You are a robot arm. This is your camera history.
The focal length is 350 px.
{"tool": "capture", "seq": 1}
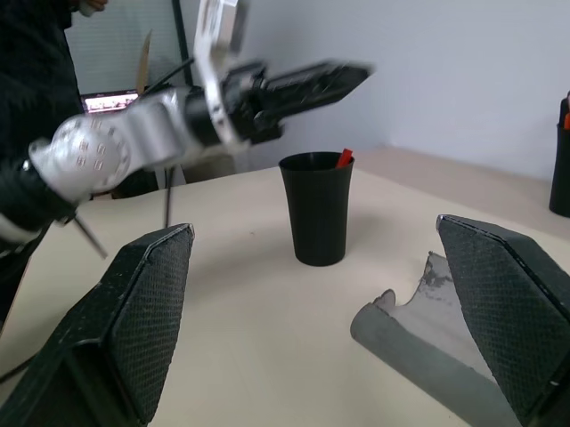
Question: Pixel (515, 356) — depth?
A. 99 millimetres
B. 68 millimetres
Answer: B.

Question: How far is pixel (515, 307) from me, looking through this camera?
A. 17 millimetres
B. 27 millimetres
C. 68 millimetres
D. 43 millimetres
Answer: C.

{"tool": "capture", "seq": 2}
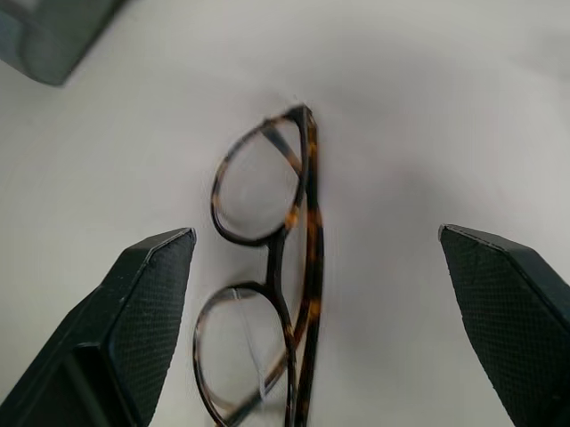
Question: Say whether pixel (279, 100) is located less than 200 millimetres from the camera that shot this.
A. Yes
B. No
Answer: A.

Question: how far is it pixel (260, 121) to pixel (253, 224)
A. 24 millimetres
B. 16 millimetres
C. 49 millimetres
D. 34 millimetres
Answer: C.

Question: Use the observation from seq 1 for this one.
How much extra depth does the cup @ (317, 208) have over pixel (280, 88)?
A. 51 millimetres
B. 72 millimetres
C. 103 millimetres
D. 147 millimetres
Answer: C.

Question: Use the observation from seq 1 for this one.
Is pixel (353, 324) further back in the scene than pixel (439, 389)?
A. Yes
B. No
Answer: A.

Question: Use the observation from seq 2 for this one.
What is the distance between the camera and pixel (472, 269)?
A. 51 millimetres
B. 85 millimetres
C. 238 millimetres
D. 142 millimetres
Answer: B.

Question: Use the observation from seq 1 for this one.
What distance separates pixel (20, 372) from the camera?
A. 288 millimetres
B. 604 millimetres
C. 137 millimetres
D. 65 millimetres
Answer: A.

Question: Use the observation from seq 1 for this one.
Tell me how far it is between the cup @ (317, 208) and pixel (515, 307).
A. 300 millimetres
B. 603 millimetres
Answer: A.

